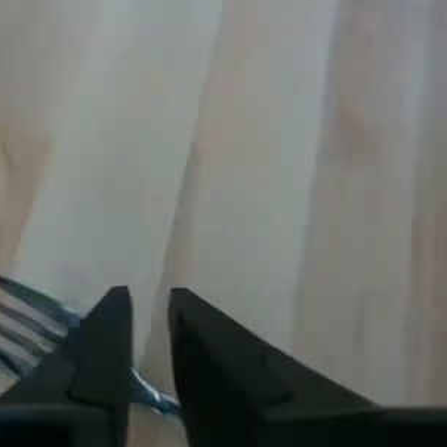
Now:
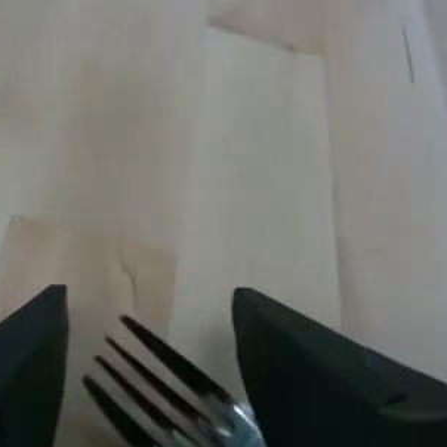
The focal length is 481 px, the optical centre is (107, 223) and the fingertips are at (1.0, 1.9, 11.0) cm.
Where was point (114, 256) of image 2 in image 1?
out of view
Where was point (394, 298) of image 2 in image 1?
[220, 213]
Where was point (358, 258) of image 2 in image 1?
[205, 165]
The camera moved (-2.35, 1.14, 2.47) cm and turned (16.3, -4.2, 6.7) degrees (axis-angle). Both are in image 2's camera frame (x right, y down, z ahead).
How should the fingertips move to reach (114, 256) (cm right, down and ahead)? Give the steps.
Same point in image 1: out of view, so can't triangulate
Depth by eye ≈ 11.5 cm
Right of the camera = (x − centre x) × depth ÷ focal length = (114 − 107) × 11.5 ÷ 481 = 0.2 cm
Down from the camera = (y − centre y) × depth ÷ focal length = (256 − 223) × 11.5 ÷ 481 = 0.8 cm
From the fingertips = (right, down, depth) − fingertips = (0.2, 0.8, 11.5) − (1.0, 1.9, 11.0) = (-0.8, -1.1, 0.5) cm
Between the fingers? maybe
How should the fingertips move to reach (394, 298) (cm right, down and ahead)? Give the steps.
Same point in image 1: (220, 213)
Lens distortion: small
With the camera's turn undone = (220, 213) rotated by (-16.3, 4.2, -6.7) degrees = (269, 338)
Disparity in x = 269 − 394 = -125 px
Pixels from centre = 269 − 107 = 162 px
Depth = (focal length × move right − pixels from centre × move ahead) ÷ disparity = (481 × (-2.35) − 162 × 2.47) ÷ (-125) = (-1130.35 − 400.14) ÷ (-125) = -1530.49 ÷ (-125) = 12.2 cm
Right of the camera = (x − centre x) × depth ÷ focal length = (394 − 107) × 12.2 ÷ 481 = 7.3 cm
Down from the camera = (y − centre y) × depth ÷ focal length = (298 − 223) × 12.2 ÷ 481 = 1.9 cm
From the fingertips = (right, down, depth) − fingertips = (7.3, 1.9, 12.2) − (1.0, 1.9, 11.0) = (6.3, 0.0, 1.2) cm
Between the fingers? no
